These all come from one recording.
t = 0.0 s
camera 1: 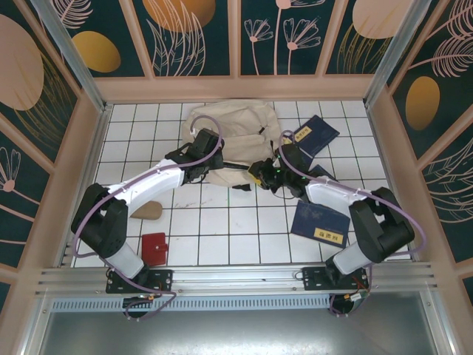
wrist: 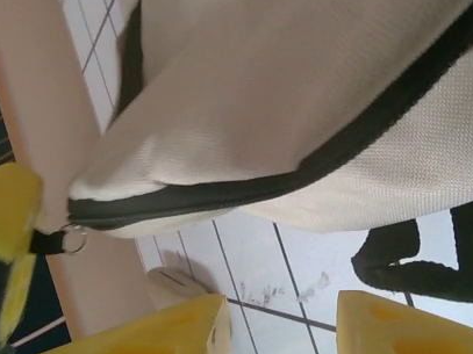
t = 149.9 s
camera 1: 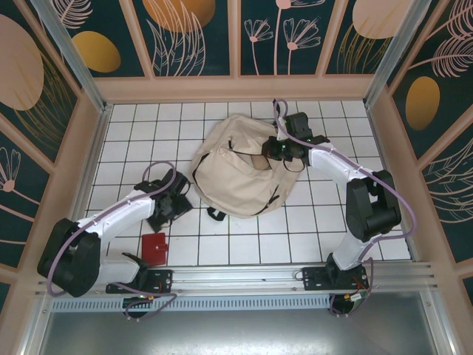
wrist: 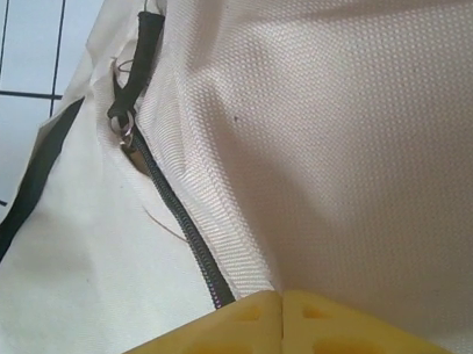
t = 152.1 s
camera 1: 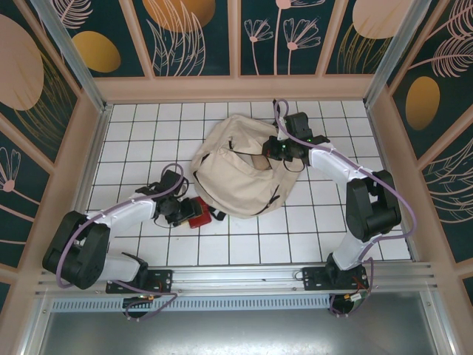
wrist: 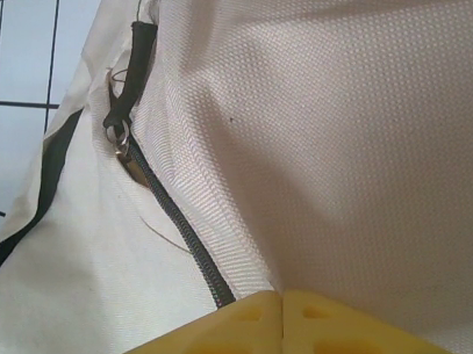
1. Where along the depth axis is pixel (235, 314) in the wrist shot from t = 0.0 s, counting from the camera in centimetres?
Roughly 40.3 cm.
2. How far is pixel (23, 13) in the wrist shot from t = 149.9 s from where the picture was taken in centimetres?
Roughly 42.1 cm.
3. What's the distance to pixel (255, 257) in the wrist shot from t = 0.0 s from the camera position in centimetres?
Roughly 33.5 cm.
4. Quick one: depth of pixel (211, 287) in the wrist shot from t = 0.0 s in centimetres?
Roughly 44.0 cm.
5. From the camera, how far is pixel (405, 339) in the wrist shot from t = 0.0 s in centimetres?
Roughly 7.0 cm.
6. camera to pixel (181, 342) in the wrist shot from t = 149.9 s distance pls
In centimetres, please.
Roughly 7.2 cm.
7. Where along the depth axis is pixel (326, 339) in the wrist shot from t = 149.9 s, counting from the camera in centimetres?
Roughly 7.1 cm.
